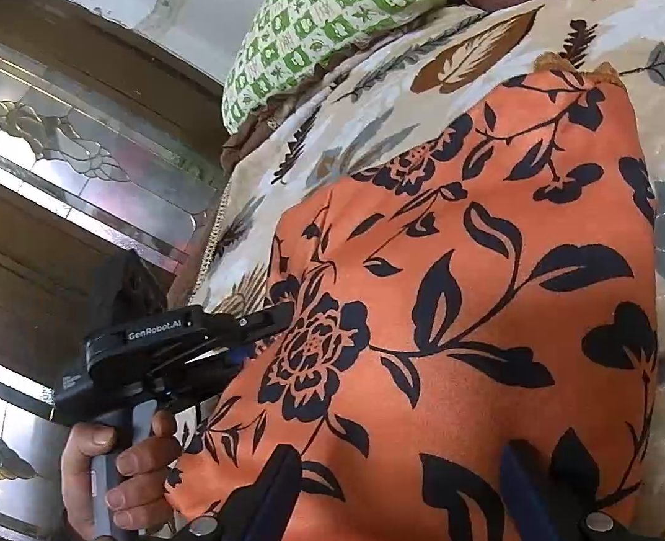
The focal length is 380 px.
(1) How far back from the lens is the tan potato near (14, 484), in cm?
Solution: I can't see the tan potato here.
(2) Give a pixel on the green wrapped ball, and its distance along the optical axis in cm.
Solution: This image doesn't seem to have a green wrapped ball in it.
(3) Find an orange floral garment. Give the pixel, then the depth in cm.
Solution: (452, 345), 12.2 centimeters
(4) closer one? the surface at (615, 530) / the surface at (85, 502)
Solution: Comparing how far the surface at (615, 530) and the surface at (85, 502) are from the camera, the nearer is the surface at (615, 530).
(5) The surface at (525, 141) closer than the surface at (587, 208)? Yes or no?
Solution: no
